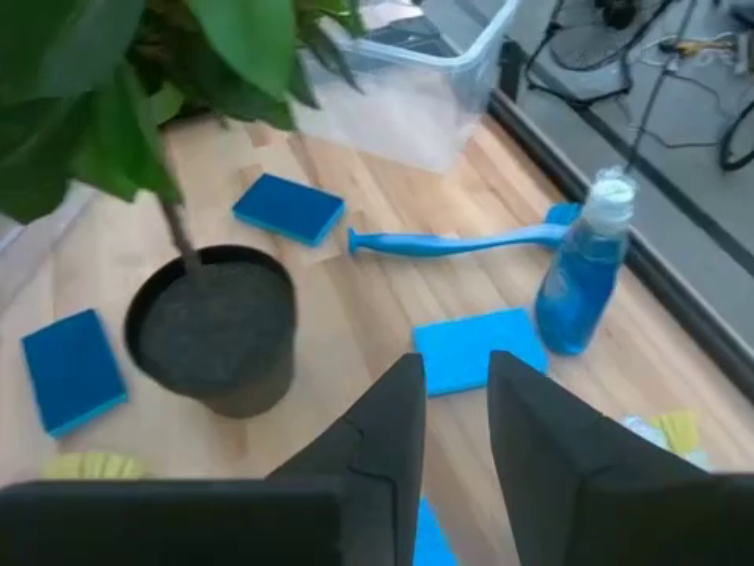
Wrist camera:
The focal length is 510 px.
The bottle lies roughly 11.5 in from the fingertips.
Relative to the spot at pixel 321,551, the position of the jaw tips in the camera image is higher.
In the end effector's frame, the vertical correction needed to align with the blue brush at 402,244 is 3.2 in down.
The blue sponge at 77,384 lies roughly 16.8 in from the fingertips.
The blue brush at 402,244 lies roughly 15.4 in from the fingertips.
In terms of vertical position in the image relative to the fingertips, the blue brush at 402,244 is further up.
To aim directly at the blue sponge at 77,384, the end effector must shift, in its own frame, down.
